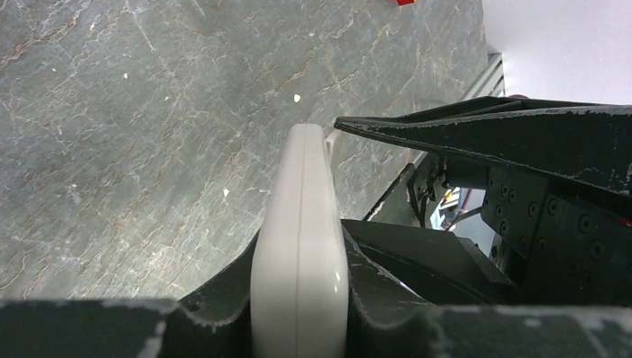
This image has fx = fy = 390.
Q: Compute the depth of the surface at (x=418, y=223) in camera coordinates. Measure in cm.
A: 49.6 cm
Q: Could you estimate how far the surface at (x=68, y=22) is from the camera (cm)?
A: 18.2 cm
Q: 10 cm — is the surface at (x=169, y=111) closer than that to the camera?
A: No
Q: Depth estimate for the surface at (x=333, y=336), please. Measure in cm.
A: 7.1 cm
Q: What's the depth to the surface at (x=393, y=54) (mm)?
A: 420 mm
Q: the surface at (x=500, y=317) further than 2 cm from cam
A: Yes
